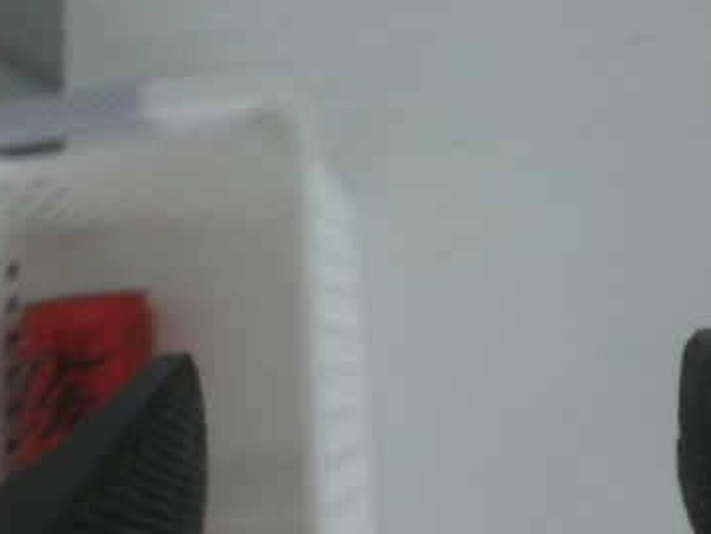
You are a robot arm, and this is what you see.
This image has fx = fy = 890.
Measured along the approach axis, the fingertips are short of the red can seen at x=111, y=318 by 251 mm.
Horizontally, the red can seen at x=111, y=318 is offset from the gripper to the left.
